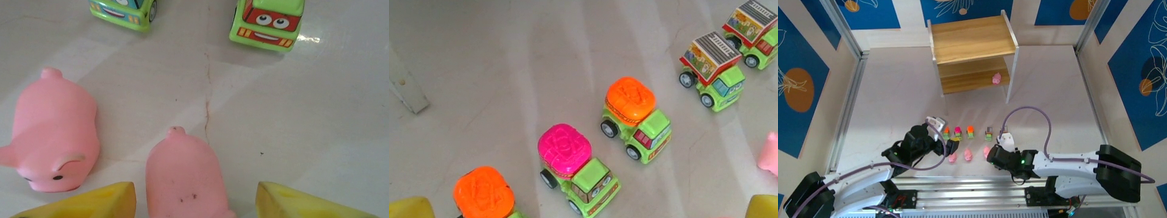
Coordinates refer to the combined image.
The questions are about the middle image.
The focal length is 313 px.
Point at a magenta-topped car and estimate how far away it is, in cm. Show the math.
Pixel: (576, 168)
Edge pixels: (541, 136), (607, 202)
Size in pixels = sqrt((607 - 541)**2 + (202 - 136)**2) = 93 px
True size ~ 5.5 cm
Distance from the camera = focal length * true size / size in pixels = 313 * 5.5 / 93 = 18.5 cm
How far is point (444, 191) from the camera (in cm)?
18.5
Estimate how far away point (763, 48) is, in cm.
25.4
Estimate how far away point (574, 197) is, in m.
0.18
